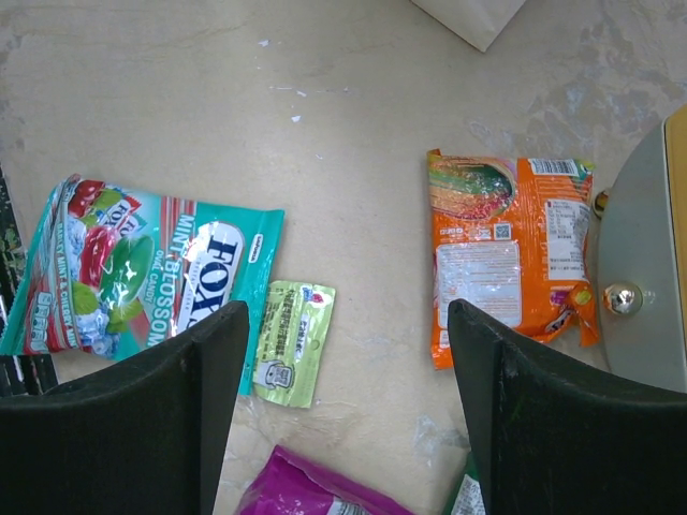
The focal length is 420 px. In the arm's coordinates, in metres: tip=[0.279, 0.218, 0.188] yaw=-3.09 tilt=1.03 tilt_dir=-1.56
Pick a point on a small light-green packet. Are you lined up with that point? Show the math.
Small light-green packet: pixel (298, 308)
Spot straight below the gripper: (337, 316)
Offset right in the picture ≈ -0.029 m
Offset up in the picture ≈ 0.006 m
Picture right, in the arm's axes = (cos(yaw), sin(yaw)) = (cos(-3.09), sin(-3.09)) = (-0.999, -0.052)
Picture up, in the arm's axes = (-sin(yaw), cos(yaw)) = (0.052, -0.999)
Move = offset right * picture right + offset up * picture up = -0.029 * (-0.999, -0.052) + 0.006 * (0.052, -0.999) = (0.029, -0.004) m
Goal = tip + move = (0.279, 0.218) + (0.029, -0.004) = (0.308, 0.214) m
Distance to move = sqrt(0.029^2 + (-0.004)^2) = 0.029 m
Lined up (within 0.02 m)? 0.029 >= 0.02, so no
